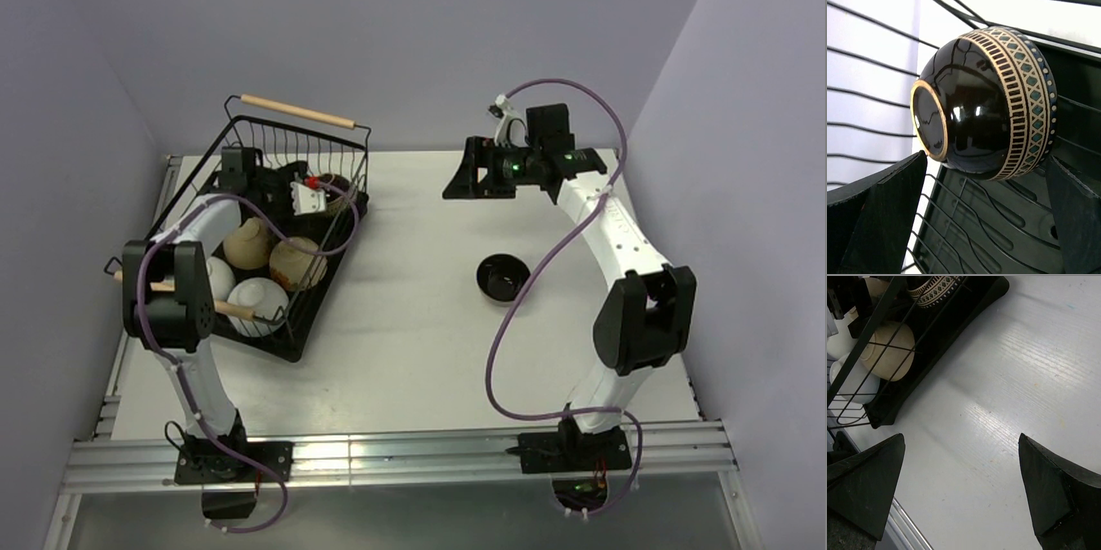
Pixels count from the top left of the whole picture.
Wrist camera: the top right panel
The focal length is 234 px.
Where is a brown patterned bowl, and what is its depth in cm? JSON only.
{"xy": [987, 102], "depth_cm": 12.3}
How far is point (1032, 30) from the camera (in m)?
0.253
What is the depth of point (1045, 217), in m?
0.217
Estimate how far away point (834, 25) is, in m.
0.290
